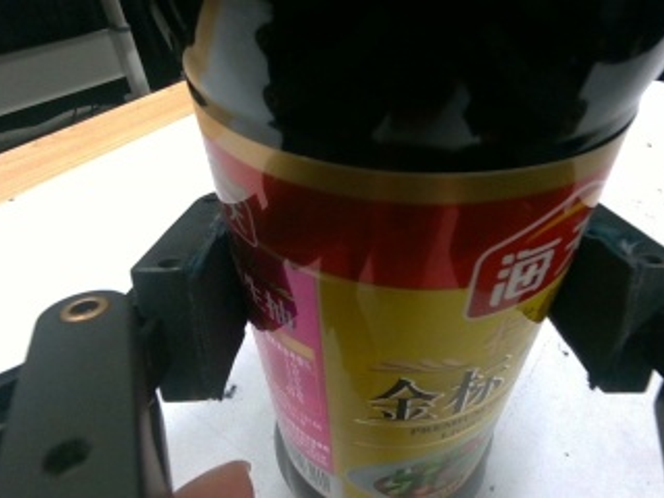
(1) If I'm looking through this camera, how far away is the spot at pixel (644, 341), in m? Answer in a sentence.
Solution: The range from the camera to the spot at pixel (644, 341) is 0.077 m.
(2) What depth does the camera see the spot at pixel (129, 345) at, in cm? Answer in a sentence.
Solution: The spot at pixel (129, 345) has a depth from the camera of 6.8 cm.
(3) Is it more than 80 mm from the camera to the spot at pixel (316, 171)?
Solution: no
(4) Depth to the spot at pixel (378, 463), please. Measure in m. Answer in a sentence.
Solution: From where the picture was taken, the spot at pixel (378, 463) is about 0.100 m away.
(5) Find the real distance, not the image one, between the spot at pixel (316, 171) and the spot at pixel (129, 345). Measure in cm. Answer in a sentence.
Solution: The 3D distance between the spot at pixel (316, 171) and the spot at pixel (129, 345) comes to 3.8 cm.
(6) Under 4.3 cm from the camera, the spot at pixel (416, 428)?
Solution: no
